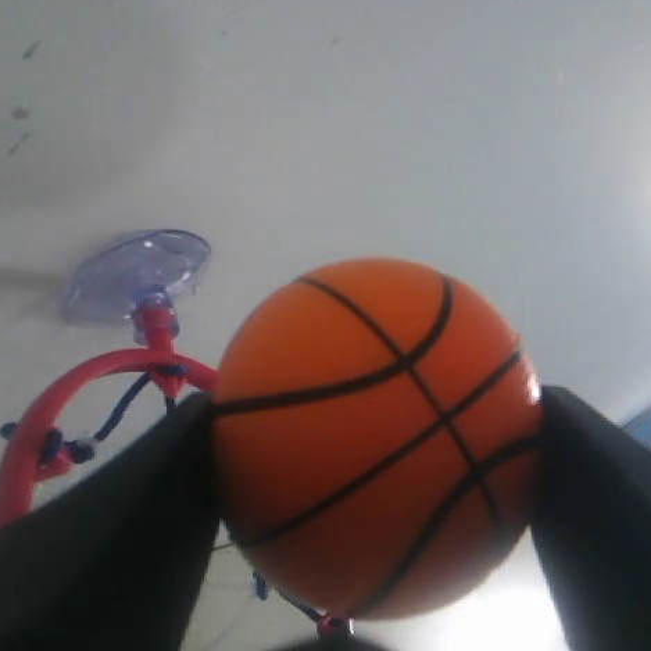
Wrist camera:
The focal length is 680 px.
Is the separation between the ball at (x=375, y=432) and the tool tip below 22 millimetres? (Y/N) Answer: N
